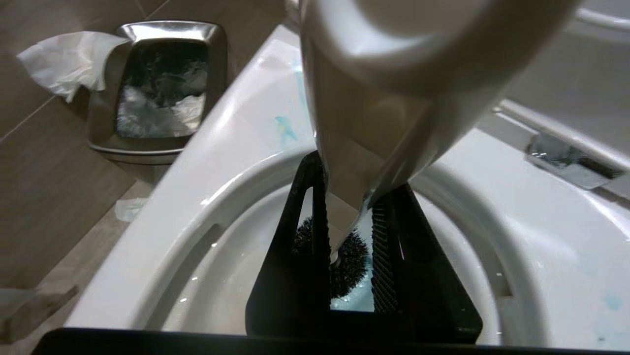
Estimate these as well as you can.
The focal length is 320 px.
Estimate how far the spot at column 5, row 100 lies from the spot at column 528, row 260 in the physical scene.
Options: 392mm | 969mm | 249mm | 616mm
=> 616mm
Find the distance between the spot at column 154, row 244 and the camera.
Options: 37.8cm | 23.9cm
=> 23.9cm
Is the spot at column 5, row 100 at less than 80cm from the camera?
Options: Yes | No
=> Yes
